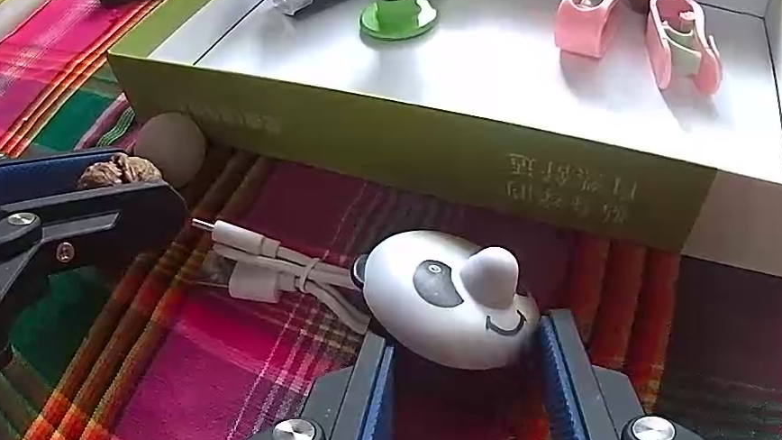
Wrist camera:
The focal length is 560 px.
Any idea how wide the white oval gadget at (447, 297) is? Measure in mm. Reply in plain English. About 39 mm, judging by the image.
